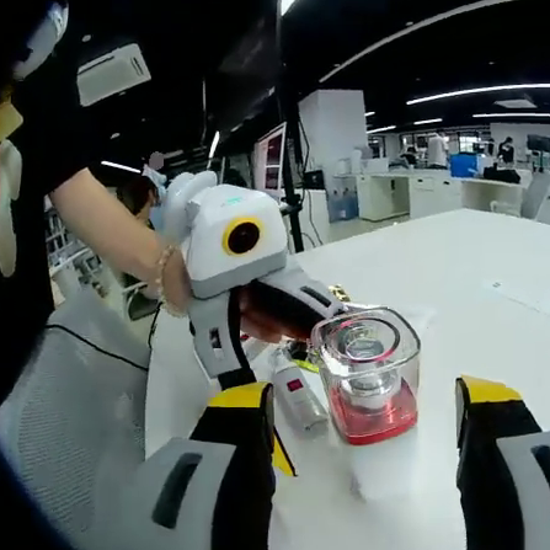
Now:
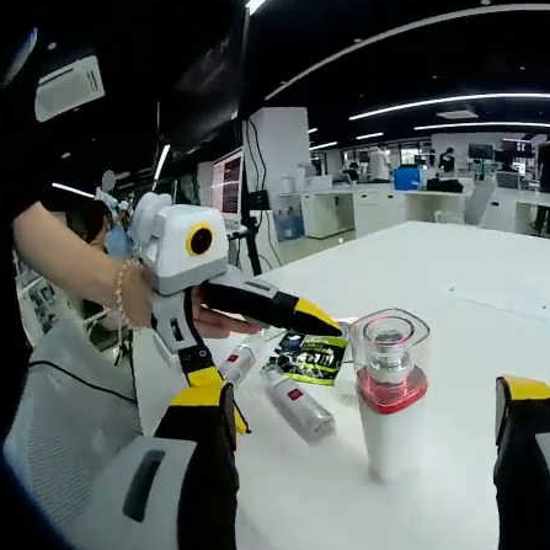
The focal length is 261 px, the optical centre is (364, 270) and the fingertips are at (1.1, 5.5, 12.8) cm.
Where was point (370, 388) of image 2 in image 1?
[340, 413]
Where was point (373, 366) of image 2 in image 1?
[345, 386]
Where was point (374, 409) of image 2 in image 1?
[344, 438]
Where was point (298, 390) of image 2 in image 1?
[299, 381]
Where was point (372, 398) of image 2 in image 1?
[341, 426]
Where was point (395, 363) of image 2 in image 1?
[374, 385]
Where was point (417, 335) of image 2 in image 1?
[403, 350]
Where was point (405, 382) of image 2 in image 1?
[388, 406]
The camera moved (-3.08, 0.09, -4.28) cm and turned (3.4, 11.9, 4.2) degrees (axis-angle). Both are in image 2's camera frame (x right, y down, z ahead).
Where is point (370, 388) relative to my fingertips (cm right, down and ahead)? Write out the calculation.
In image 1: (340, 413)
Lens distortion: noticeable, but triangulation still works here
Corrected for the turn = (340, 413) rotated by (-3.4, -11.9, -4.2) degrees = (294, 444)
Disparity in x = 294 - 370 = -76 px
Pixels from centre = 294 - 364 = -70 px
Depth = (focal length × move right - pixels from centre × move ahead) / disparity = (261 × (-3.08) - (-70) × (-4.28)) / (-76) = (-803.88 - 299.6) / (-76) = -1103.48 / (-76) = 14.5 cm
Right of the camera ≈ 0.4 cm
Down from the camera ≈ 7.1 cm
From the fingertips = (right, down, depth) - fingertips = (0.4, 7.1, 14.5) - (1.1, 5.5, 12.8) = (-0.7, 1.6, 1.7) cm
Between the fingers? no
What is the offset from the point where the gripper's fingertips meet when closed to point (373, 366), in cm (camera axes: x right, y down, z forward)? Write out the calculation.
In image 1: (345, 386)
Lens distortion: small
Corrected for the turn = (345, 386) rotated by (-3.4, -11.9, -4.2) degrees = (297, 413)
Disparity in x = 297 - 373 = -76 px
Pixels from centre = 297 - 364 = -67 px
Depth = (focal length × move right - pixels from centre × move ahead) / disparity = (261 × (-3.08) - (-67) × (-4.28)) / (-76) = (-803.88 - 286.76) / (-76) = -1090.64 / (-76) = 14.4 cm
Right of the camera ≈ 0.5 cm
Down from the camera ≈ 5.5 cm
From the fingertips = (right, down, depth) - fingertips = (0.5, 5.5, 14.4) - (1.1, 5.5, 12.8) = (-0.6, 0.0, 1.6) cm
Between the fingers? no
